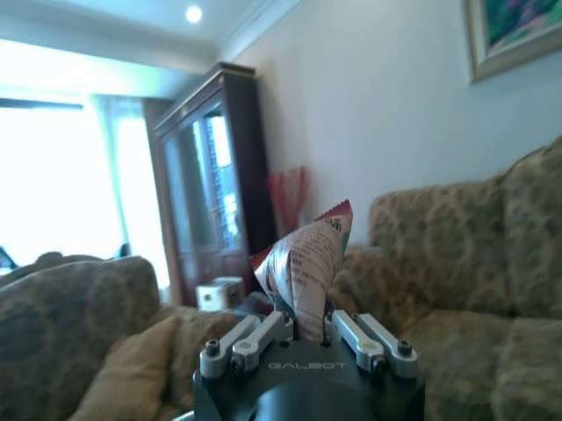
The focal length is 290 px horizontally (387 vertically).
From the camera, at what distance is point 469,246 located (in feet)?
4.915

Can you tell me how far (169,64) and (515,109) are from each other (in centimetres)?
302.8

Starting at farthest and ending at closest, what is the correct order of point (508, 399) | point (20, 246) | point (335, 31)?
point (20, 246)
point (335, 31)
point (508, 399)

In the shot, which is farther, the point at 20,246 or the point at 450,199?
the point at 20,246

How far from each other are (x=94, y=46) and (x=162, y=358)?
2373mm

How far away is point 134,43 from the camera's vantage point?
2839 mm

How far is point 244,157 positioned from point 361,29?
1295mm

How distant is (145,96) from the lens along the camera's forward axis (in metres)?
3.658

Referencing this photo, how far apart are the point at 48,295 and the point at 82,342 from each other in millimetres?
246

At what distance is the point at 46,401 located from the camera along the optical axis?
132.5 cm

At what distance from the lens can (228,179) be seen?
2.798 m

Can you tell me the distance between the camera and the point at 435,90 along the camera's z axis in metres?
1.831

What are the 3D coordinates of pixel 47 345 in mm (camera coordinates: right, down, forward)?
(-1146, 479, 1382)

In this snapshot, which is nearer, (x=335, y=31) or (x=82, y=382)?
(x=82, y=382)

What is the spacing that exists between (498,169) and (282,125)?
1.756 metres

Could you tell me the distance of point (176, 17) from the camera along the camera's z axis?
2.803 meters

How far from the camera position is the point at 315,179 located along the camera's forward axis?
2563mm

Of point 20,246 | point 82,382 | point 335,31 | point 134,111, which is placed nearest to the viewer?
point 82,382

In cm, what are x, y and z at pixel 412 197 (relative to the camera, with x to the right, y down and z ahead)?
(78.3, -7.6, 172.5)

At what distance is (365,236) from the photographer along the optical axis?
2266 millimetres

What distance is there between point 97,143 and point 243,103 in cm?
194.2

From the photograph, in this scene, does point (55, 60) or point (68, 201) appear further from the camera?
point (68, 201)

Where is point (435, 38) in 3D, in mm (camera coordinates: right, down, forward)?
(971, -839, 1798)
